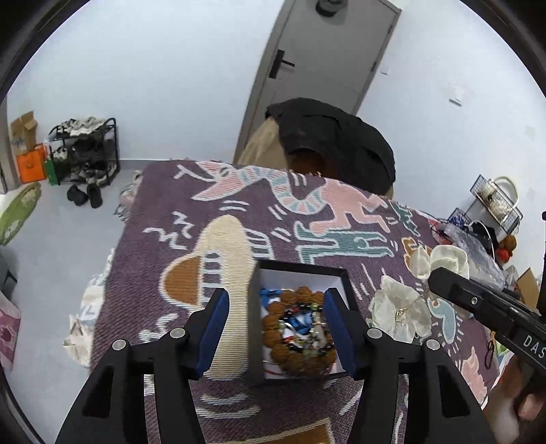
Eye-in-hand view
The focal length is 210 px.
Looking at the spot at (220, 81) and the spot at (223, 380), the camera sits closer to the spot at (223, 380).
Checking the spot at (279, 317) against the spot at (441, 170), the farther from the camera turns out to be the spot at (441, 170).
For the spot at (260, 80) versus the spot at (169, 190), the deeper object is the spot at (260, 80).
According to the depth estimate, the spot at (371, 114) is 1315 mm from the camera.
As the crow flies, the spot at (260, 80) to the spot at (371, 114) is 880 mm.
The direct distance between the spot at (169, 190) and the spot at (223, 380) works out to 287 mm.
